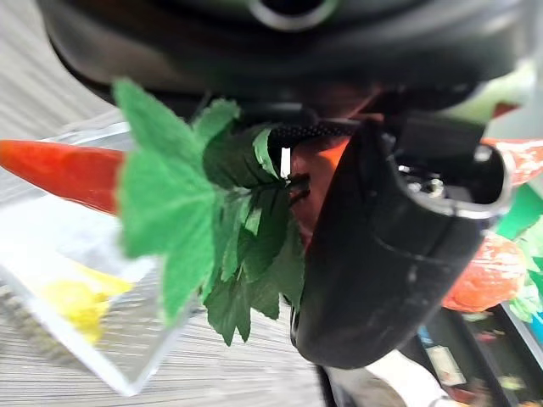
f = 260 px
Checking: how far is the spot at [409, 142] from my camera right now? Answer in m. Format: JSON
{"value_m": 0.058}
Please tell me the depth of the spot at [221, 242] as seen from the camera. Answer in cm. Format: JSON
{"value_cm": 6.1}
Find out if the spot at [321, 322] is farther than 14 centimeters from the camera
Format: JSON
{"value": false}
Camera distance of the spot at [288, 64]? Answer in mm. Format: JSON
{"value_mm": 50}
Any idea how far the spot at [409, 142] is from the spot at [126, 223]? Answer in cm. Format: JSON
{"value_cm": 6.0}
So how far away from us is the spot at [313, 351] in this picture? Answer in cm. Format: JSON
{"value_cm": 8.2}
